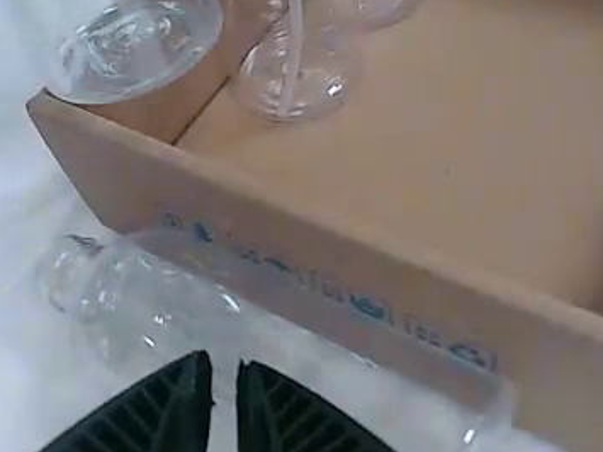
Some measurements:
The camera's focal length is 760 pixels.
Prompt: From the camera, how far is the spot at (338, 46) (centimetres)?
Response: 28.9 centimetres.

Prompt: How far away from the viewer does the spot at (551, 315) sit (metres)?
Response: 0.153 metres.

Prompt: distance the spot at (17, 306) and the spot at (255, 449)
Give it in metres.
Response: 0.132 metres.

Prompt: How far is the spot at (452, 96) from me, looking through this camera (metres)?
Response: 0.270 metres.

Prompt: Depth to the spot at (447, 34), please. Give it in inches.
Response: 11.3 inches.

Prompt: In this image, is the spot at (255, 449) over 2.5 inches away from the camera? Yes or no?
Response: Yes.

